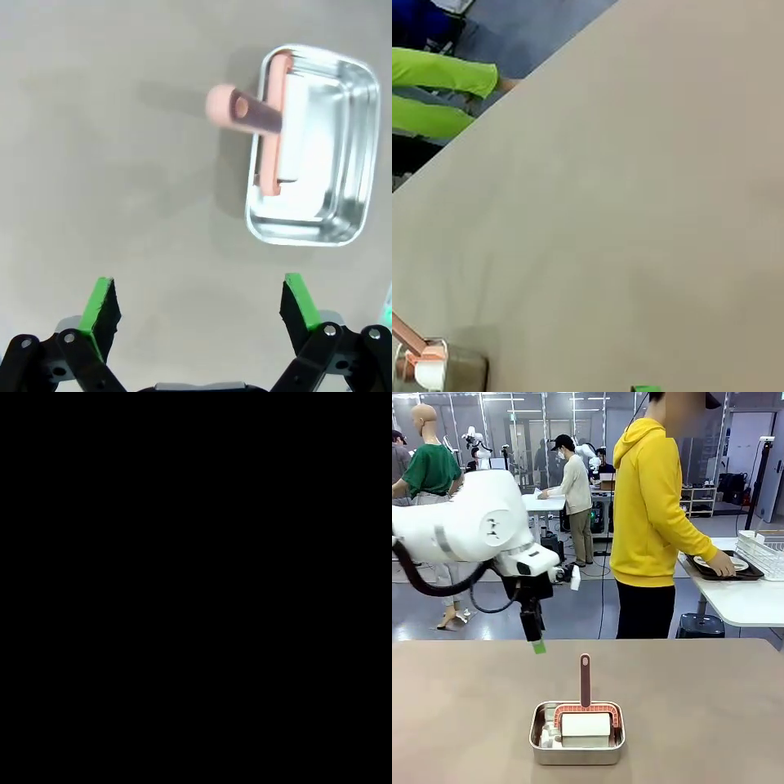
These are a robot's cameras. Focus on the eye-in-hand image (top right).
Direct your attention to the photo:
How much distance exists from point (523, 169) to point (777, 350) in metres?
0.410

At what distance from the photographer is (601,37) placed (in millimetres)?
588

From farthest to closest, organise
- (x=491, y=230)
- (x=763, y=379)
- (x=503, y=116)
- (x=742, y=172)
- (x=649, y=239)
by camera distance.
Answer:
(x=503, y=116) → (x=491, y=230) → (x=649, y=239) → (x=742, y=172) → (x=763, y=379)

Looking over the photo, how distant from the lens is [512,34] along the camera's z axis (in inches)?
124.42

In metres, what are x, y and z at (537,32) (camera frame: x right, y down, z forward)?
(-0.247, -0.876, 2.870)

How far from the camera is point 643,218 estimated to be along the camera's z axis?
45.0 centimetres

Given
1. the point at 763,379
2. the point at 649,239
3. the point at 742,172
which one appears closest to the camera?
the point at 763,379

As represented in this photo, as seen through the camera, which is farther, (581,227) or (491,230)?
(491,230)

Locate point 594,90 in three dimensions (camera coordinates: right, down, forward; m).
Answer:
(0.009, -0.109, 0.567)

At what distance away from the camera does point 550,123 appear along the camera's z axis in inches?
24.79

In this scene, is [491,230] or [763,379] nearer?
[763,379]

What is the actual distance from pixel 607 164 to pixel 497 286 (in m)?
0.208

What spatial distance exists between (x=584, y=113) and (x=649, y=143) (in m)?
0.125

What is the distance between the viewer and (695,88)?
442 mm

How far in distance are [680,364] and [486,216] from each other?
39.7 cm

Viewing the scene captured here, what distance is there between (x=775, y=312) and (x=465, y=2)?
14.034 ft

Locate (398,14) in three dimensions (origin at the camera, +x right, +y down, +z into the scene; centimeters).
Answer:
(-116.1, -119.4, 327.7)

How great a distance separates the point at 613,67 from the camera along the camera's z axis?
55.1 centimetres

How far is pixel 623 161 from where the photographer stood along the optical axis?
49.3 cm

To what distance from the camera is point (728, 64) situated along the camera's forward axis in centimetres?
41.7

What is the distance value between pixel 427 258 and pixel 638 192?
49.3 centimetres

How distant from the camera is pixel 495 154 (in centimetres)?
73.5

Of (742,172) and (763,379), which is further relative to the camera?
(742,172)
